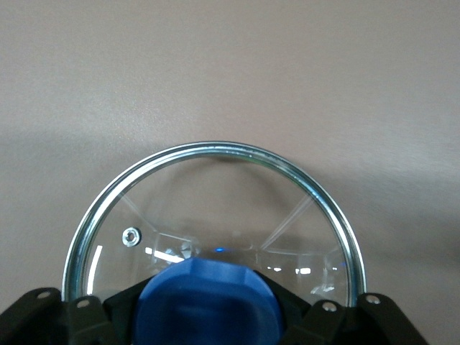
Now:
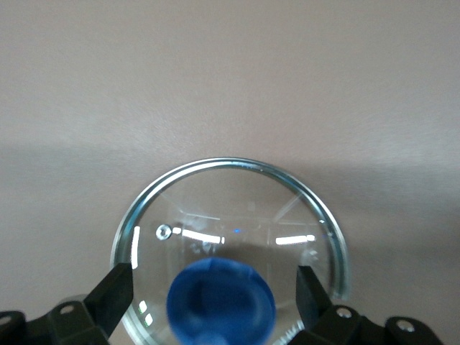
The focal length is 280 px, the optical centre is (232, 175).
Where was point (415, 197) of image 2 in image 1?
[363, 175]
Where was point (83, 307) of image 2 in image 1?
on the gripper
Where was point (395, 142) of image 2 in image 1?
[347, 121]
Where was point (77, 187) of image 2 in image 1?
[34, 148]
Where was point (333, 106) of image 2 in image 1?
[290, 82]
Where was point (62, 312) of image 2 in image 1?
on the gripper
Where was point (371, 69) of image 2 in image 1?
[329, 48]
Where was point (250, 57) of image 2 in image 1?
[212, 29]
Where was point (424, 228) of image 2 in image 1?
[369, 205]
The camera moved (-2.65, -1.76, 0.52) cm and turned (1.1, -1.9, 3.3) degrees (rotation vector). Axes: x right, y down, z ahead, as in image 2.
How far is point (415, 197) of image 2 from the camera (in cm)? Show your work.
Same point in image 1: (363, 175)
Lens distortion: small
With the camera's turn undone = (363, 175) rotated by (-1.1, 1.9, -3.3) degrees = (374, 172)
Shift in x = 374 − 415 = -41 px
Pixels from centre = 374 − 232 = 142 px
Depth = (focal length × move right − pixels from centre × move ahead) ÷ shift = (280 × (-2.65) − 142 × 0.52) ÷ (-41) = (-742 − 73.84) ÷ (-41) = -815.84 ÷ (-41) = 19.9 cm
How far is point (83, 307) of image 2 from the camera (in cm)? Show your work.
Same point in image 1: it moves with the camera, so can't triangulate
Depth by eye ≈ 10.7 cm
